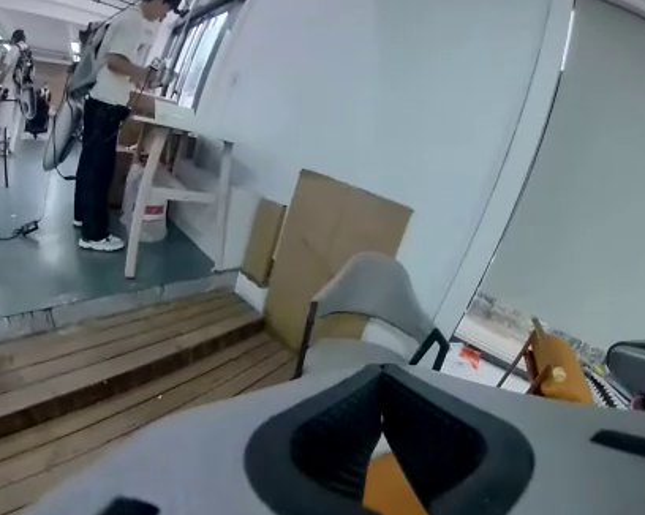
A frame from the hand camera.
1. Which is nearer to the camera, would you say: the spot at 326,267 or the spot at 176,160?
spot at 326,267
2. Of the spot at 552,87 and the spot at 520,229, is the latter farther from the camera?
yes
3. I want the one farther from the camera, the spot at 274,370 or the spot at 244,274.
spot at 244,274
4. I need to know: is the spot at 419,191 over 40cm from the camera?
yes
